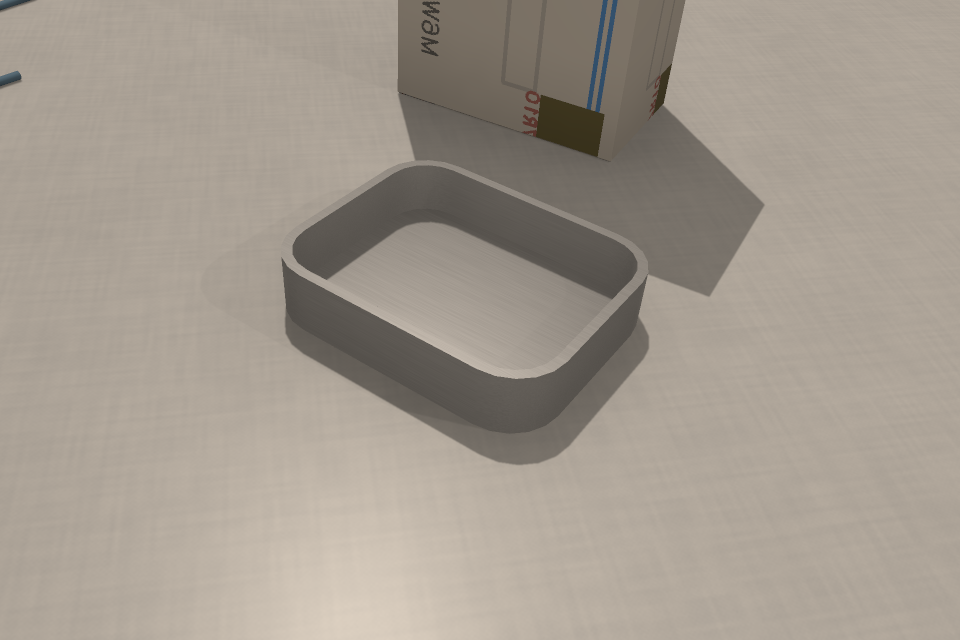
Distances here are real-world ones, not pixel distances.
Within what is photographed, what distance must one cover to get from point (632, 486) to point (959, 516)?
0.082m

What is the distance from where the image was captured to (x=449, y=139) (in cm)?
35.7

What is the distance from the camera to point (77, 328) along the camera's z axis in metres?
0.263

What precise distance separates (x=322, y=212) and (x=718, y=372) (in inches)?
4.96

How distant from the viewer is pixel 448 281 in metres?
0.285

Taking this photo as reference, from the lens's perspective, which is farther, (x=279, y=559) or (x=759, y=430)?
(x=759, y=430)

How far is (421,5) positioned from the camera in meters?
0.354

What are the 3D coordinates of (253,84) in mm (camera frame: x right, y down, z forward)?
(-93, -97, 381)

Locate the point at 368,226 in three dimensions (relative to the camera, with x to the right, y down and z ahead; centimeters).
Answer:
(-3.6, -3.0, 29.9)

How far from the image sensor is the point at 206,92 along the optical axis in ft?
1.224

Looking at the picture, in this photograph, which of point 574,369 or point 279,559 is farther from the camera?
point 574,369

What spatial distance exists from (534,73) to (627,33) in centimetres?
4.1

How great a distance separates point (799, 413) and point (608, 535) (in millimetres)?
72

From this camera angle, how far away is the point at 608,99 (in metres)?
0.336

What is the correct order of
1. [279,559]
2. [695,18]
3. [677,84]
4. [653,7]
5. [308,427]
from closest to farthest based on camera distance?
[279,559] → [308,427] → [653,7] → [677,84] → [695,18]

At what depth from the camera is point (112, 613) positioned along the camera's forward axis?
196 mm

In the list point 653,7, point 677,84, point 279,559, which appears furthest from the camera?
point 677,84

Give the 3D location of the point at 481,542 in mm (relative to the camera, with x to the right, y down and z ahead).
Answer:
(0, 52, 216)

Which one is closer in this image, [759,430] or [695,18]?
[759,430]

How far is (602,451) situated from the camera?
24.0 centimetres

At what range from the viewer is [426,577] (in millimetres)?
208

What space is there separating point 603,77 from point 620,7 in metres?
0.026
